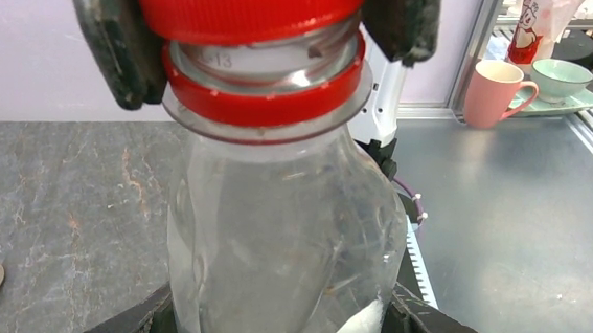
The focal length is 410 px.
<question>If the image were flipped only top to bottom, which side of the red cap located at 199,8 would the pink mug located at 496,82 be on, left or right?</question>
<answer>Right</answer>
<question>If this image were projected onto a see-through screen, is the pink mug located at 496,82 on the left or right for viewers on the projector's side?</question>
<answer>Right</answer>
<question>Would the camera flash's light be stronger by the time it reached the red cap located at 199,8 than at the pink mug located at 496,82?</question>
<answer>Yes</answer>
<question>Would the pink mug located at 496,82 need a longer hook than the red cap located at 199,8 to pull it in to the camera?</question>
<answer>Yes</answer>
